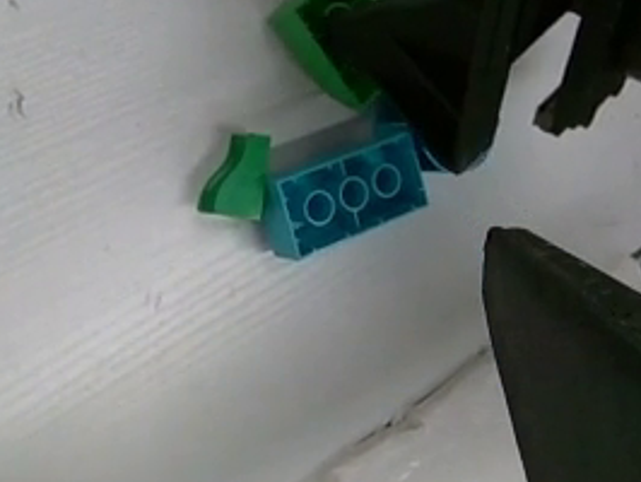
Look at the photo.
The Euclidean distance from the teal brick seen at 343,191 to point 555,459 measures 10.0 in.
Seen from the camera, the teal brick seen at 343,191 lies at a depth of 14.7 in.
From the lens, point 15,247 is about 12.7 in away.
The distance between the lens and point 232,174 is 13.7 in.
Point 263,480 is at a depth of 15.0 in.
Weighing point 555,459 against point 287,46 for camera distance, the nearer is point 555,459.
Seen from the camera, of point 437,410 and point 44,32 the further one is point 437,410.
